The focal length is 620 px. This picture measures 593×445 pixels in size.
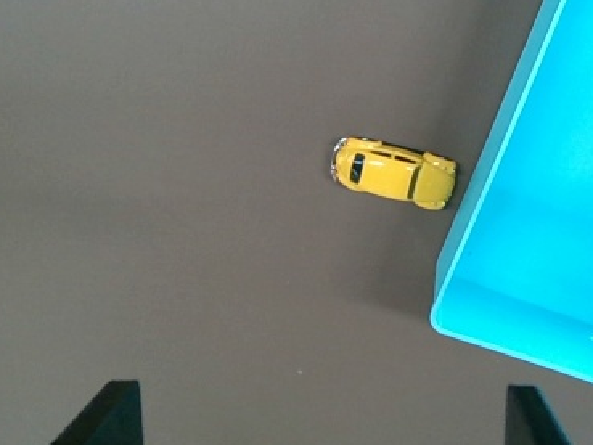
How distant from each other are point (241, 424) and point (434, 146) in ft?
1.145

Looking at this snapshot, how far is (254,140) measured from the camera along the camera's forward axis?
0.567 metres

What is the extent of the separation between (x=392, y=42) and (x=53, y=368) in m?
0.472

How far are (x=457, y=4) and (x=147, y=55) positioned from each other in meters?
0.274

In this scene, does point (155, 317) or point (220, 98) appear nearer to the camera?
point (220, 98)

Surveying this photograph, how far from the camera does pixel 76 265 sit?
2.082ft

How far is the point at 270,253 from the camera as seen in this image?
1.969ft

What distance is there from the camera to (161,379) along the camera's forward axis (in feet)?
2.174

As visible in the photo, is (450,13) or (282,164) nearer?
(450,13)

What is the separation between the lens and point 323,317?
0.614 meters

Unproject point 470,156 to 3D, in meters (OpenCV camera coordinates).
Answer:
(0.156, -0.059, 0.543)

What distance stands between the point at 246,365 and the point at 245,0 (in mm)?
351

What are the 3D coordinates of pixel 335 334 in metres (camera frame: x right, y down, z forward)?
(0.039, 0.109, 0.618)

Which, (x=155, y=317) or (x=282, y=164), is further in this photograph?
(x=155, y=317)

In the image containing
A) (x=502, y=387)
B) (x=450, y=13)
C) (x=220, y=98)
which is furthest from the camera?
(x=502, y=387)

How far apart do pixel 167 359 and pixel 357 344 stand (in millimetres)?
192

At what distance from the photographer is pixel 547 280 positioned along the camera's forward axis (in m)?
0.567

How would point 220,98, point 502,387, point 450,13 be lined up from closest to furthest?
1. point 450,13
2. point 220,98
3. point 502,387

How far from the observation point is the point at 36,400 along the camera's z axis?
2.273ft

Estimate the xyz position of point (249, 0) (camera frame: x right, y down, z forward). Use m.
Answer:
(-0.040, -0.190, 0.528)

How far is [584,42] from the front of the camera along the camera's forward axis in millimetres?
494

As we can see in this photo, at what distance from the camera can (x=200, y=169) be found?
58.4 cm

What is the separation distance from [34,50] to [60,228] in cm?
16.8
